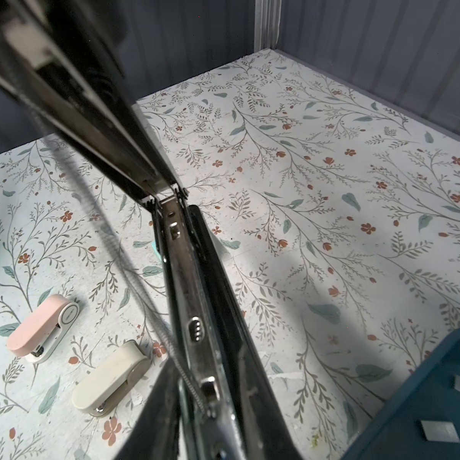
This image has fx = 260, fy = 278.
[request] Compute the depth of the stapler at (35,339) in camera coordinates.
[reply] Approximately 10.2 inches.
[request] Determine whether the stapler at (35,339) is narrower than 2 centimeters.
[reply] No
